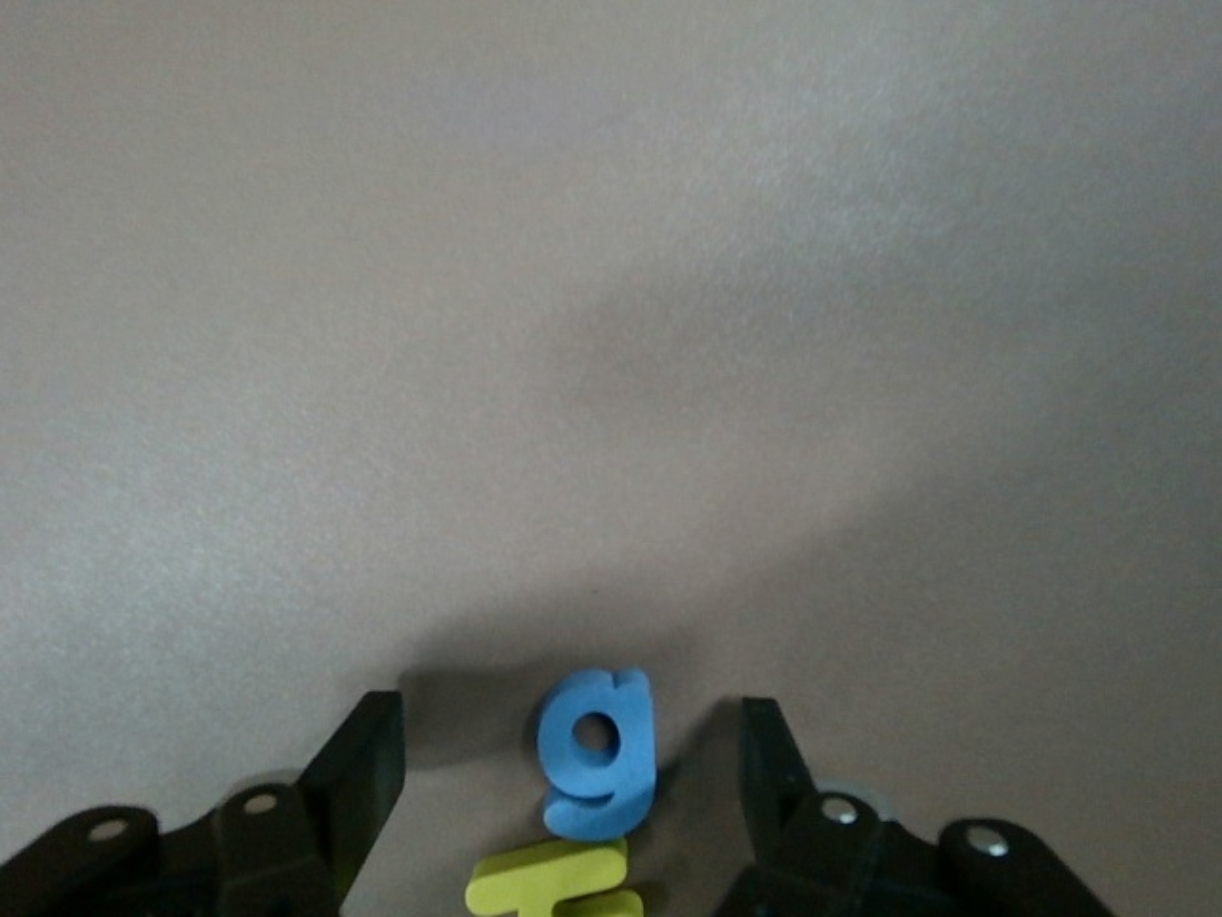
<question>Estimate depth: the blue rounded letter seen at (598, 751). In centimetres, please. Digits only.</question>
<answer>15.5</answer>
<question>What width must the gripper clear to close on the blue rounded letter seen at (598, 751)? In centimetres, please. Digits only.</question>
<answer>2.3</answer>
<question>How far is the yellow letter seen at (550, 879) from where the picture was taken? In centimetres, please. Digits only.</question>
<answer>14.9</answer>
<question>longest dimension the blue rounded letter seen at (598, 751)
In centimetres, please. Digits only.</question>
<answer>3.4</answer>
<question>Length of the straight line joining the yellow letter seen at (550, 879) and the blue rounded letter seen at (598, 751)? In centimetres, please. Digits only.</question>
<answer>2.7</answer>
